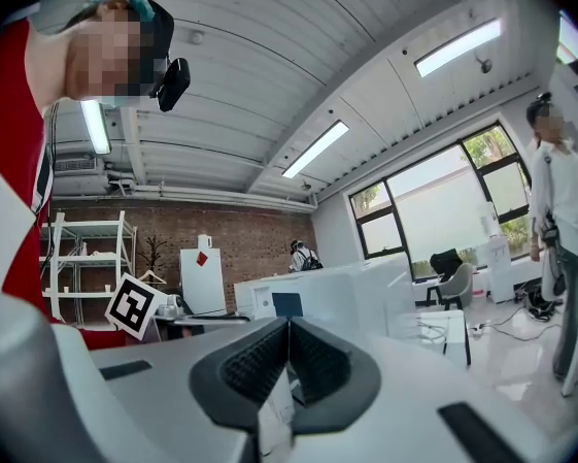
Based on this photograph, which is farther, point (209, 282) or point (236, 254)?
point (236, 254)

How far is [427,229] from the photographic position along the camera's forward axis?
225.9 centimetres

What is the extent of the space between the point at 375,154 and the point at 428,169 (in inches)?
40.87

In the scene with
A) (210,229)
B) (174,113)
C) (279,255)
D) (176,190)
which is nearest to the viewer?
(174,113)

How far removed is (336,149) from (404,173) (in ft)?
4.87

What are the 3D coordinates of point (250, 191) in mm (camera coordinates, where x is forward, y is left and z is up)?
(2986, 748, 796)

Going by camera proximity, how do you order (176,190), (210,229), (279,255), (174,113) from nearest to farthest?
1. (174,113)
2. (176,190)
3. (210,229)
4. (279,255)

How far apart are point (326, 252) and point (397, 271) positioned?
3573 millimetres

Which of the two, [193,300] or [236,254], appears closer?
[193,300]

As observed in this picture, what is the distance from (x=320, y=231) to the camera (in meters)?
3.91

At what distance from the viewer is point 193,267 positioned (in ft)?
5.82

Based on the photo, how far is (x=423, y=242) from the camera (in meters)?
2.30

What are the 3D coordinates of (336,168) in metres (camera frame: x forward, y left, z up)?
(3.004, -0.961, 1.288)

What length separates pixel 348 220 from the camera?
10.846ft

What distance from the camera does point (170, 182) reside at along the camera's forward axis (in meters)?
2.35

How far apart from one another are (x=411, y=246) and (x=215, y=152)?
12.109 ft

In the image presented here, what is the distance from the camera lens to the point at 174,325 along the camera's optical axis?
0.15 m

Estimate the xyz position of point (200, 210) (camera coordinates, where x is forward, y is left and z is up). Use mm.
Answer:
(2629, 1620, 392)

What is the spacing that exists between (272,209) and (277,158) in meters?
1.46

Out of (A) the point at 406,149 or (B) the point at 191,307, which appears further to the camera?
(A) the point at 406,149

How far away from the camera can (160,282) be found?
5.414 feet

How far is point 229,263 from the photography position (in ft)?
8.67

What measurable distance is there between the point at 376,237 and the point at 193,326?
3.48 meters
